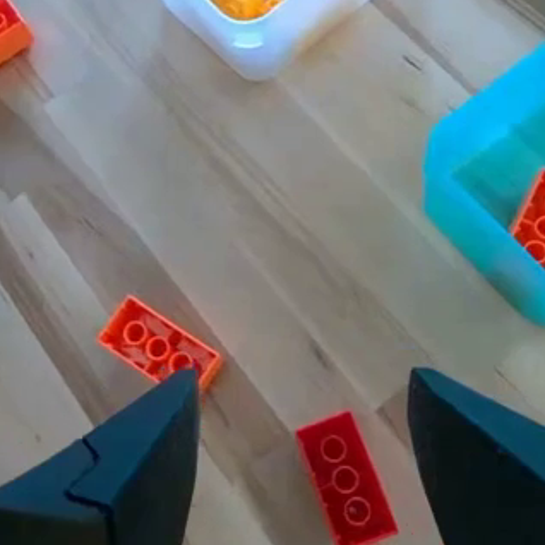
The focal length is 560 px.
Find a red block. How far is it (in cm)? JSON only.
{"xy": [347, 480], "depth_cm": 28.4}
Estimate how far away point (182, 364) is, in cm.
31.2
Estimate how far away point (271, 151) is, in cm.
36.0
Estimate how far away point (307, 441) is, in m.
0.291
